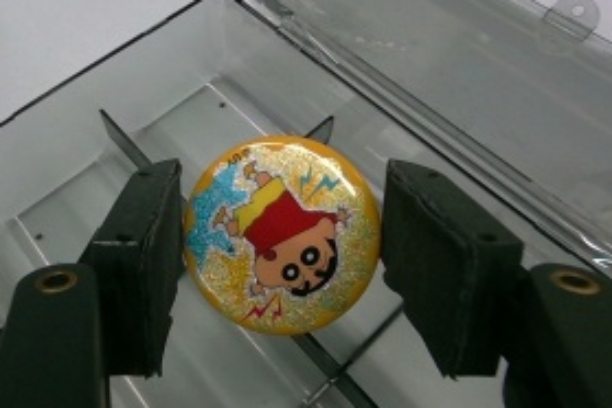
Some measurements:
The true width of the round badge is 0.038 m.
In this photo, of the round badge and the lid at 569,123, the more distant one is the lid.
